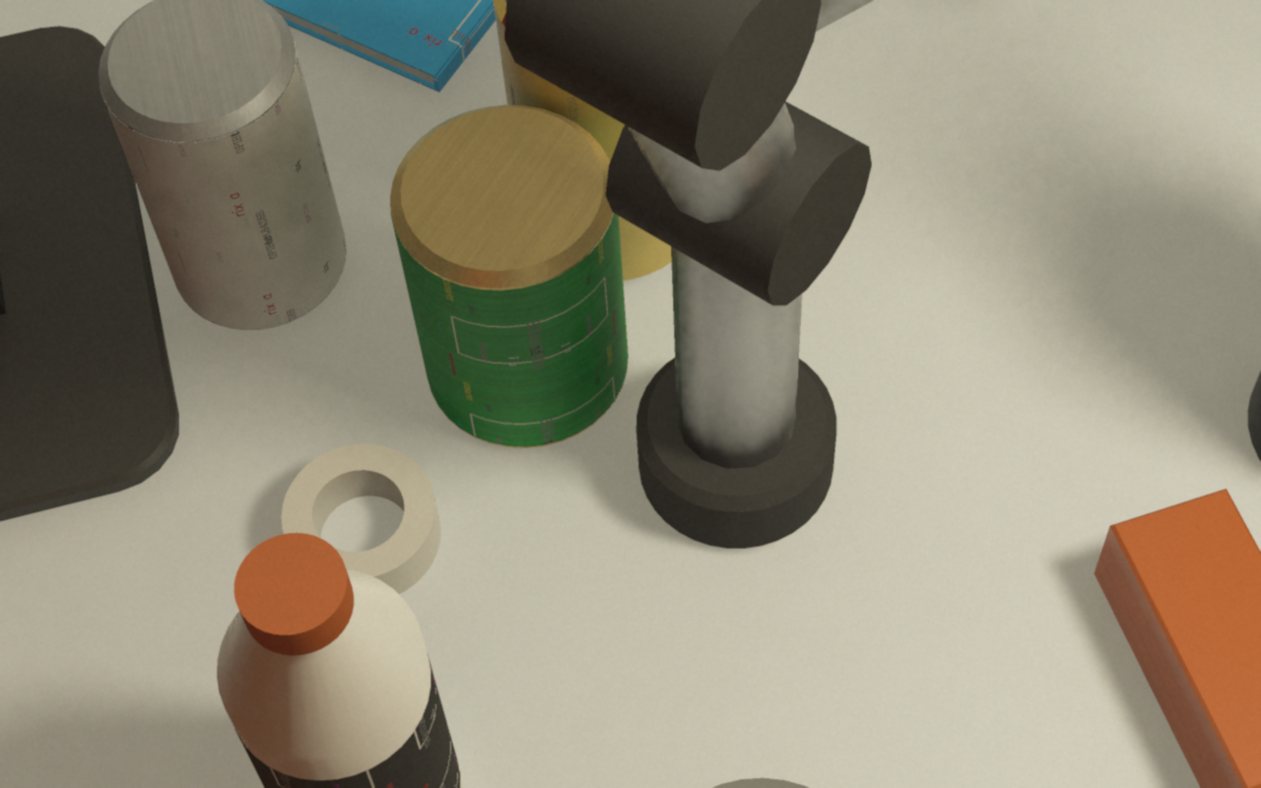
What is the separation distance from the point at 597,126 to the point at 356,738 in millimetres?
235

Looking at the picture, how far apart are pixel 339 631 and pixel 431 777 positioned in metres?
0.094

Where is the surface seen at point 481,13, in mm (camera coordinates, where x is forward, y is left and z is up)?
(871, 60, 153)

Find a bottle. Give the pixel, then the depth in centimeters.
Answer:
(330, 676), 58.4 centimeters

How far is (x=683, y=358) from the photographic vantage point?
0.688 m

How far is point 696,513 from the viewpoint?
73.3 cm

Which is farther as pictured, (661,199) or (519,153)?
(519,153)

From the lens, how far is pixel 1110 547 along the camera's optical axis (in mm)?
717

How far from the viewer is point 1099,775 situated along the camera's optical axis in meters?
0.705

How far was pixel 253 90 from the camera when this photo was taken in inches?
27.96

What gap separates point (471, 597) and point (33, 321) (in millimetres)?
200

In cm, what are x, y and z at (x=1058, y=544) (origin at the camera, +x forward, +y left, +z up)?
(74.9, -14.8, -5.2)

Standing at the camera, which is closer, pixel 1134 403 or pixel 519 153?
pixel 519 153

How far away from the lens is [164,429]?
775 mm

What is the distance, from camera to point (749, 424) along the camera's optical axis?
2.312ft

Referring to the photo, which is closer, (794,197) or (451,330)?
(794,197)

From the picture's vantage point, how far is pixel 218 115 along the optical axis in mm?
705

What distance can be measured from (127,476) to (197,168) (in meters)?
0.120
